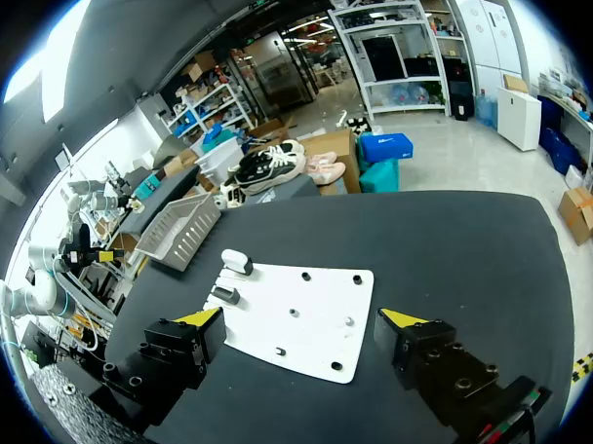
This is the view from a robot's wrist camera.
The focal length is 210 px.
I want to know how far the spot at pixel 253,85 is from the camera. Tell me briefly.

The distance between the lens and the spot at pixel 253,85 is 3.06 m.

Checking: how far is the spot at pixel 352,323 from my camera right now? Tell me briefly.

The spot at pixel 352,323 is at a depth of 0.23 m.

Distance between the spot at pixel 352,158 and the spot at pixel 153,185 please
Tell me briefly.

The spot at pixel 352,158 and the spot at pixel 153,185 are 1.94 m apart.

